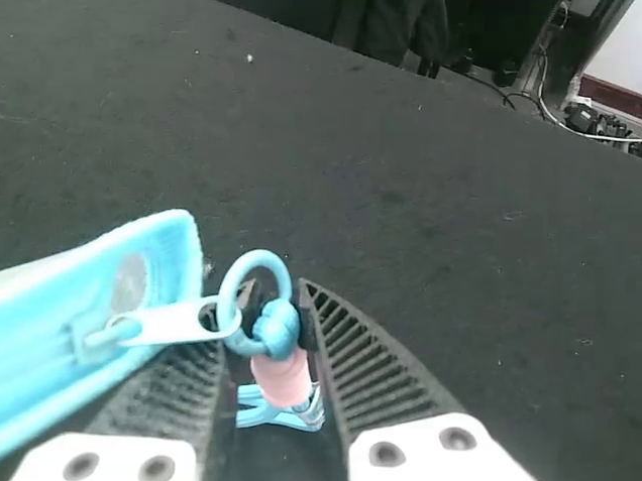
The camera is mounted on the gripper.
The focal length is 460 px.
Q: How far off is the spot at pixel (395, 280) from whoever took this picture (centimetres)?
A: 28
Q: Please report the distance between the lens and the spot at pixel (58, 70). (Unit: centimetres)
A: 35
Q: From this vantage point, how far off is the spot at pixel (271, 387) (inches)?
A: 5
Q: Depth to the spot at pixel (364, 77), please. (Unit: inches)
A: 15
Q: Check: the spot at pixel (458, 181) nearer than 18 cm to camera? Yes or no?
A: No
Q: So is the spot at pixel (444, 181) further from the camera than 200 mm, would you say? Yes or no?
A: Yes
